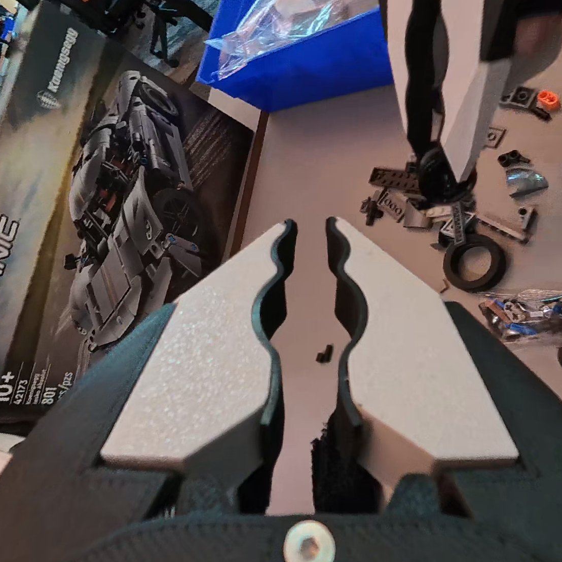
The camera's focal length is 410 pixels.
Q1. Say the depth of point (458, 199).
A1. approximately 21.8cm

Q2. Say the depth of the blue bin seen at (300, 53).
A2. approximately 37.4cm

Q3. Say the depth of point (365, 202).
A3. approximately 38.5cm

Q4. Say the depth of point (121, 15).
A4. approximately 272.8cm

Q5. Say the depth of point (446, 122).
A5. approximately 18.3cm

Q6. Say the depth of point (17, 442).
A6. approximately 39.3cm

